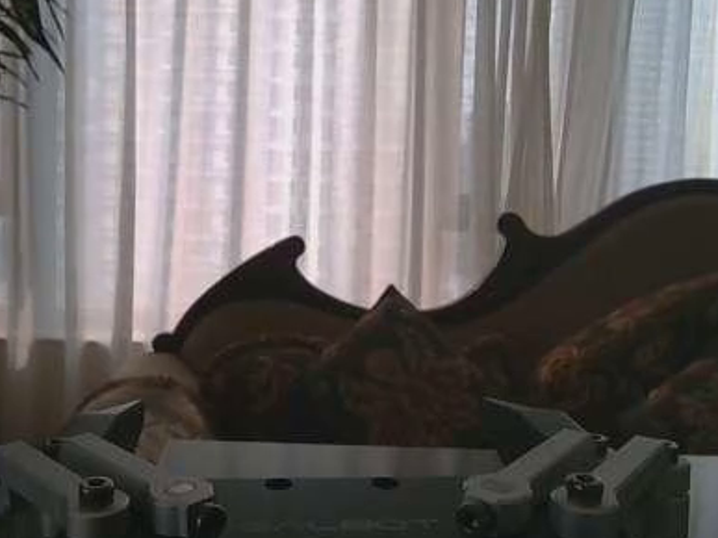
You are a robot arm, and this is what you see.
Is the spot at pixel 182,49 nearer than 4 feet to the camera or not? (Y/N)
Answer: N
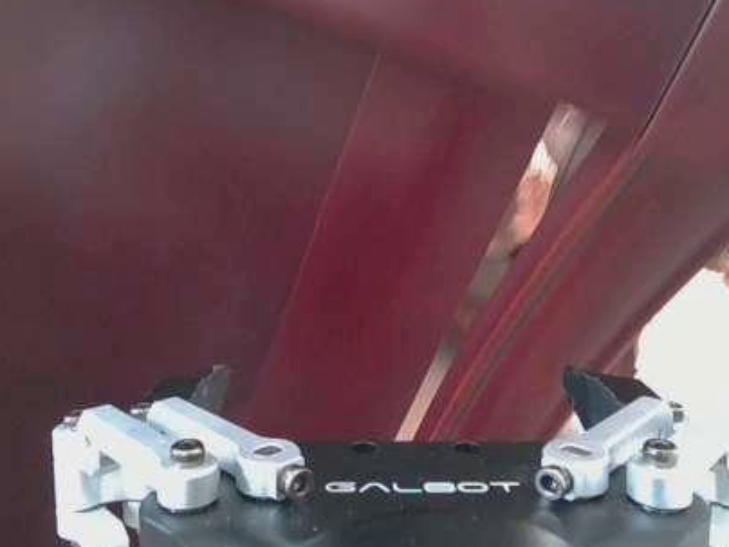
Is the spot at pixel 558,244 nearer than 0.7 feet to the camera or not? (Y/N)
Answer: N
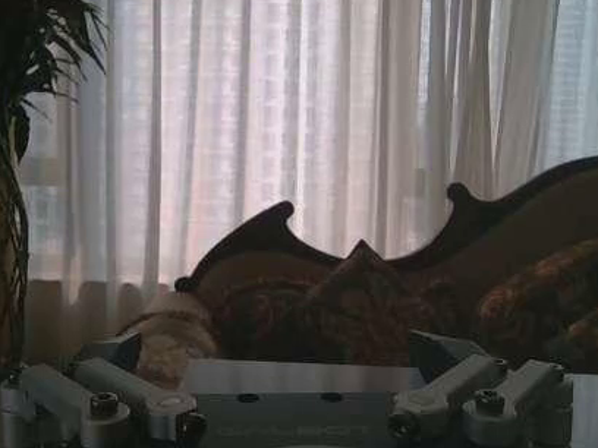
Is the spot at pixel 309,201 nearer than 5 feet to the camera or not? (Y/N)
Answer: N
